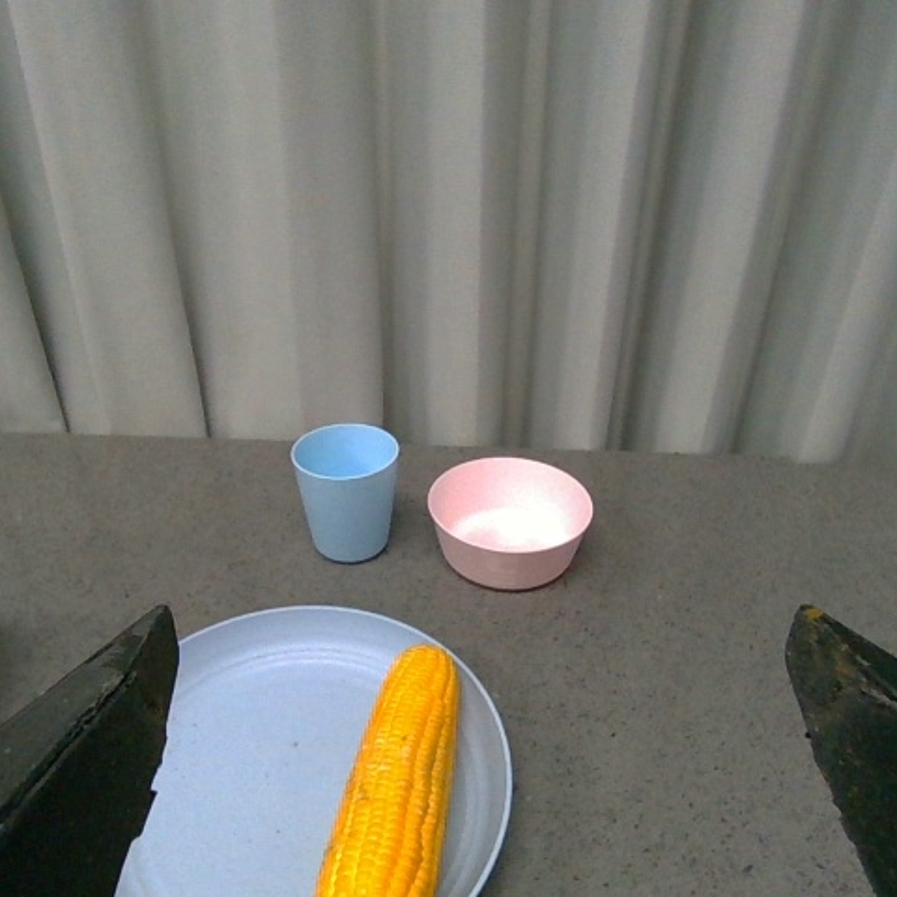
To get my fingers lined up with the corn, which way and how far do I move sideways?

1.5cm left

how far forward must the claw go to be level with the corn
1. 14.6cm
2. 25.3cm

1

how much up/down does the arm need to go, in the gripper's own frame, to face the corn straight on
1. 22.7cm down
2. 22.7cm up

1

